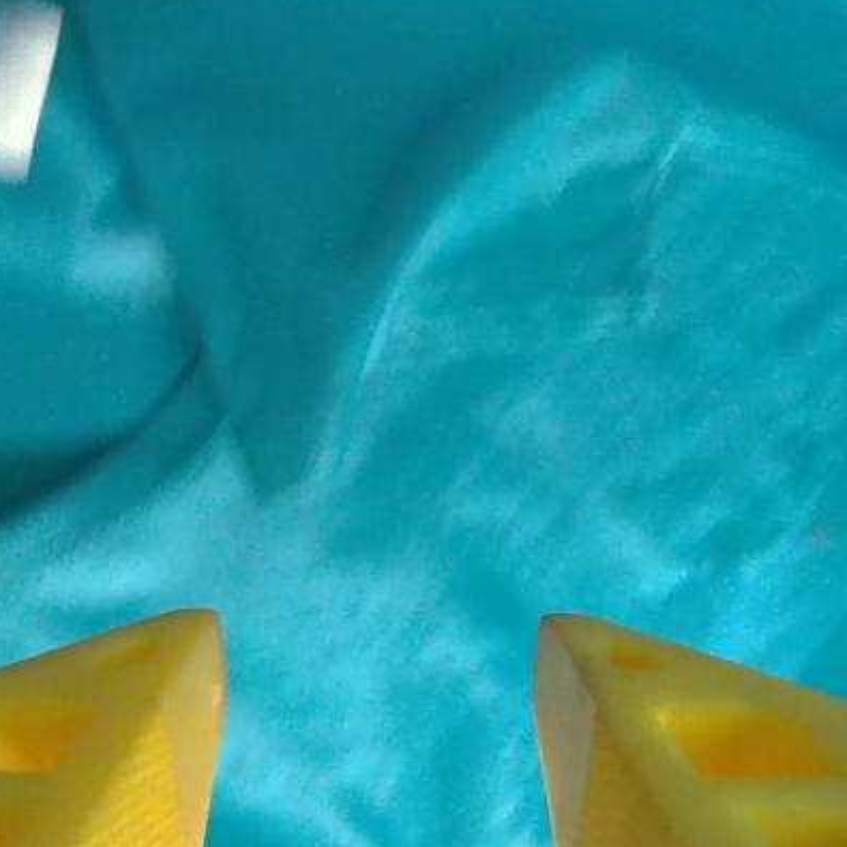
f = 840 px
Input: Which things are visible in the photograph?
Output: A rumpled teal fabric, a partly visible white object and two yellow gripper fingers are in view.
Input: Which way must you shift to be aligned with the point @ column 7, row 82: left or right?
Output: Left.
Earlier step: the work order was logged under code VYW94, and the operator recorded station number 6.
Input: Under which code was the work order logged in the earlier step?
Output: VYW94
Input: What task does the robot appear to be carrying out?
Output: Apparently handling a piece of fabric.
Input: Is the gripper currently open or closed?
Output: It is open.
